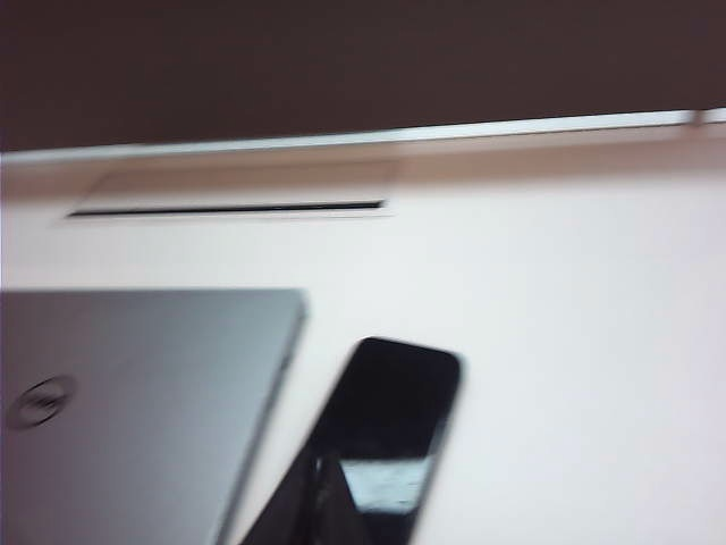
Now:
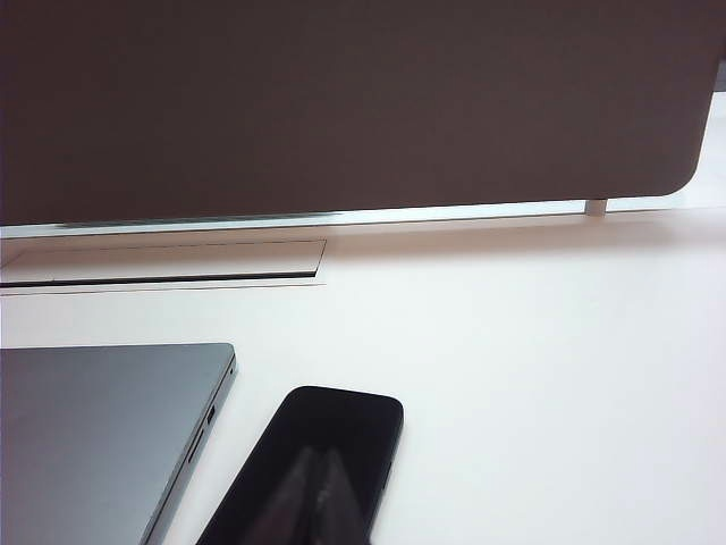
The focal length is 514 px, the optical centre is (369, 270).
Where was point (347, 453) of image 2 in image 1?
[411, 413]
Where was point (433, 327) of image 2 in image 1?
[503, 272]
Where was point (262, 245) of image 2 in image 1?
[329, 168]
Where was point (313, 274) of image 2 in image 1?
[382, 204]
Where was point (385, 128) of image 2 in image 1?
[458, 37]
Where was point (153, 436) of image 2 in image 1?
[236, 386]
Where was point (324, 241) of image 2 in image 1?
[392, 163]
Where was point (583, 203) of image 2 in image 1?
[684, 113]
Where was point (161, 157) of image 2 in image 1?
[224, 77]
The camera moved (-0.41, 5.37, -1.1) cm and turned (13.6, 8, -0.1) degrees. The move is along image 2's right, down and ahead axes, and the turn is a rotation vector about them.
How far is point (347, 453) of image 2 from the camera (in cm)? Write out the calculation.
Match in image 1: (411, 413)
Lens distortion: small
Without the rotation = (411, 413) rotated by (-13.6, -8, 0.1) degrees = (339, 556)
Disparity in y = 556 - 453 = 103 px
Pixels from centre = 556 - 270 = 286 px
Depth = (focal length * move down - pixels from centre * move ahead) / disparity = (514 * 5.37 - 286 * (-1.1)) / 103 = (2760.18 - (-314.6)) / 103 = 3074.78 / 103 = 29.9 cm
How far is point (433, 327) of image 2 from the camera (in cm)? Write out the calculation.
Match in image 1: (503, 272)
Lens distortion: small
Without the rotation = (503, 272) rotated by (-13.6, -8, 0.1) degrees = (431, 395)
Disparity in y = 395 - 327 = 68 px
Pixels from centre = 395 - 270 = 125 px
Depth = (focal length * move down - pixels from centre * move ahead) / disparity = (514 * 5.37 - 125 * (-1.1)) / 68 = (2760.18 - (-137.5)) / 68 = 2897.68 / 68 = 42.6 cm
